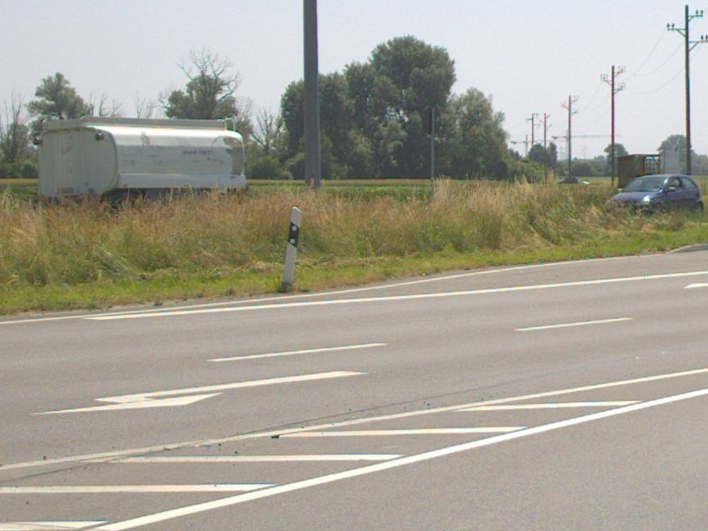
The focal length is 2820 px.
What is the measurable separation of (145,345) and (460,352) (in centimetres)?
272

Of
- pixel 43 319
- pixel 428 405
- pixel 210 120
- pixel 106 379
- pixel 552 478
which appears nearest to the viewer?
pixel 552 478

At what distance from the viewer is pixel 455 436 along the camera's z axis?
17139 millimetres

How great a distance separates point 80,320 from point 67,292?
3.32 m

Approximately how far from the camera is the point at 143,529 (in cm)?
1238

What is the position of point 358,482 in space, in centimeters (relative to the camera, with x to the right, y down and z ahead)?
(2, 111, 1450)

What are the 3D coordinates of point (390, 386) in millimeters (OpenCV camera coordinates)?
(267, 886, 20670)

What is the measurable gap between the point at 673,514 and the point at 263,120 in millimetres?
57129

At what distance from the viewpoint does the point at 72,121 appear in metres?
65.8

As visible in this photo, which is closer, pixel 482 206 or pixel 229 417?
pixel 229 417

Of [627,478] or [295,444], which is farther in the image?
[295,444]

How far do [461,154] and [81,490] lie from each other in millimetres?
47220

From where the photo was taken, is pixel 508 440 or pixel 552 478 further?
pixel 508 440

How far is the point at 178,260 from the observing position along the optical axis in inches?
1531

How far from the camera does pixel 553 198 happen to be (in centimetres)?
5368

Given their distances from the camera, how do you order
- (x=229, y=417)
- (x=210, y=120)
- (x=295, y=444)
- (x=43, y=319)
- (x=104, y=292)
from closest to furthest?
1. (x=295, y=444)
2. (x=229, y=417)
3. (x=43, y=319)
4. (x=104, y=292)
5. (x=210, y=120)

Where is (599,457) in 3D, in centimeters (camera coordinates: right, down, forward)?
(140, 109, 1608)

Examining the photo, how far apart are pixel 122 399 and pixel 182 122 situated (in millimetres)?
48587

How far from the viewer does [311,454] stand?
15.8 m

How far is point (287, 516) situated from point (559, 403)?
7107 millimetres

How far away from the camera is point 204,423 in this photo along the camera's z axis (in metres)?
17.3

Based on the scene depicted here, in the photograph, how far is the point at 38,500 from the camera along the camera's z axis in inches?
523

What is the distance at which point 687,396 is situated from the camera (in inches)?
805
